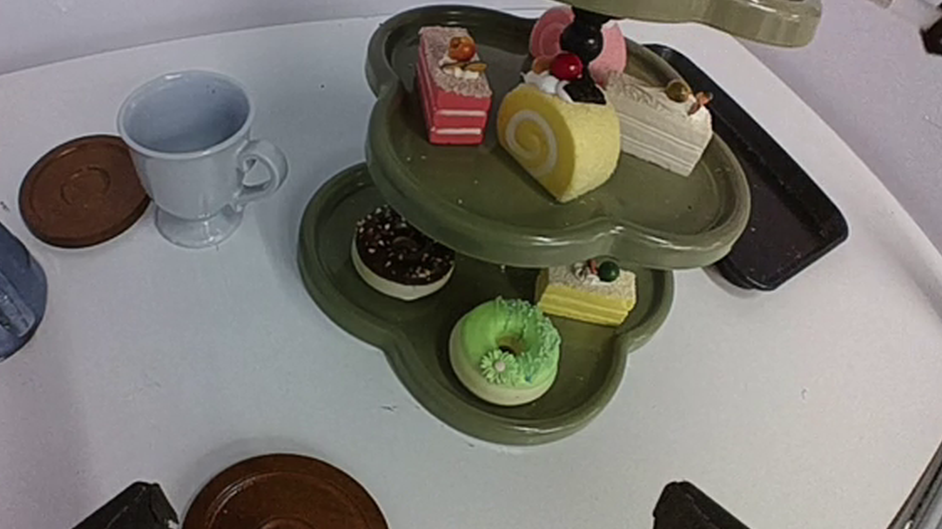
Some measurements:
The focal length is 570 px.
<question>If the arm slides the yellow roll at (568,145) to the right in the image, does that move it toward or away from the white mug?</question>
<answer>Away from.</answer>
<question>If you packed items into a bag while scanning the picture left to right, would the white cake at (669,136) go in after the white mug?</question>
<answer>Yes.</answer>
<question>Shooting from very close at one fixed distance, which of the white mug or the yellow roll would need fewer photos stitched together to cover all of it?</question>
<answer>The yellow roll.</answer>
